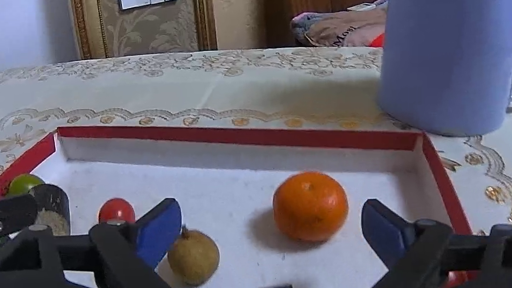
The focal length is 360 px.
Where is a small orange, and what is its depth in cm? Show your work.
Location: (309, 203)
Opposite edges: (272, 206), (348, 206)
Size in pixels = 348 − 272 = 76 px
Physical size ≈ 4.5 cm
Distance = focal length × physical size / size in pixels = 360 × 4.5 / 76 = 21.3 cm
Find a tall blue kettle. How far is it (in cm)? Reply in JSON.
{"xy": [453, 52], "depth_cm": 29.3}
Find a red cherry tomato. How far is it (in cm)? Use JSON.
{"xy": [114, 208], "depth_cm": 20.9}
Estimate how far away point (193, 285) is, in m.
0.183
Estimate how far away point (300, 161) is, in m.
0.270
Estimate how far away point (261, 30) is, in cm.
125.9
